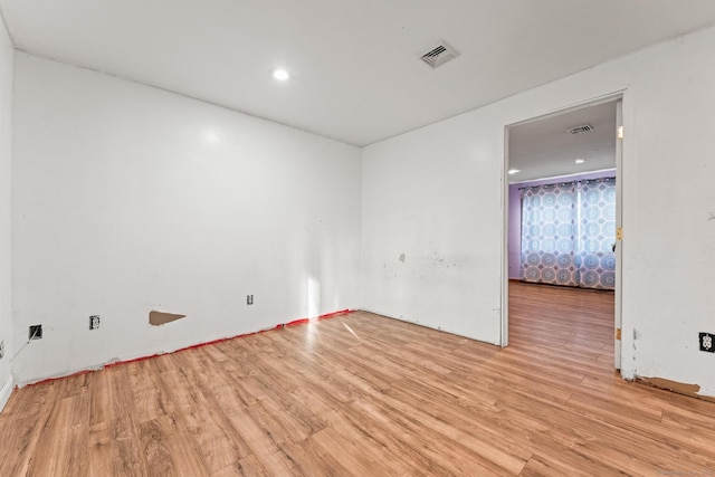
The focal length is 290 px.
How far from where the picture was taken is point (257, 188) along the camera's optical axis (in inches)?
136

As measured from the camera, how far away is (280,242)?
3.66 metres

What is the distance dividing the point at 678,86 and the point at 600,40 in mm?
649

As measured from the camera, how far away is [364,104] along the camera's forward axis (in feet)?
10.3

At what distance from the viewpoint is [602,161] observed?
520 centimetres

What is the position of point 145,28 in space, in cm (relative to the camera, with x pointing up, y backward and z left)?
(145, -200, 147)

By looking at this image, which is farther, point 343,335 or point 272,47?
point 343,335

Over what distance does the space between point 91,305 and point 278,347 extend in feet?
5.33

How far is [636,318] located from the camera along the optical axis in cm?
223

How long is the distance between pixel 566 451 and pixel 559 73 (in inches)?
111

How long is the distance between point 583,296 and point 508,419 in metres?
5.05

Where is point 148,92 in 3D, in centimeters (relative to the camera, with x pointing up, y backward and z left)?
(138, -272, 197)

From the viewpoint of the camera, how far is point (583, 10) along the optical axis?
1.83m

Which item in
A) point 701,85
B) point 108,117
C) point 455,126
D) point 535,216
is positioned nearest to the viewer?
point 701,85

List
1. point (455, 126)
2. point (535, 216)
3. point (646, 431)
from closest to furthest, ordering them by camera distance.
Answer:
point (646, 431)
point (455, 126)
point (535, 216)

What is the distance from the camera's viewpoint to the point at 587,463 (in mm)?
1416

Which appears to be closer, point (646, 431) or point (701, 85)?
point (646, 431)

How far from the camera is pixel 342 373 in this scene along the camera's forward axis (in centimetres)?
237

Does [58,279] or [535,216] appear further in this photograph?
[535,216]

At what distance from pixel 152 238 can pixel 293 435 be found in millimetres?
2224

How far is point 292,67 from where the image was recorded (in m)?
2.46

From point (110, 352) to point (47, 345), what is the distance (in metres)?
0.40

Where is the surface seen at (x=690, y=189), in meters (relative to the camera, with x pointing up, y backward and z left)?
(0.35, -2.05, -2.37)
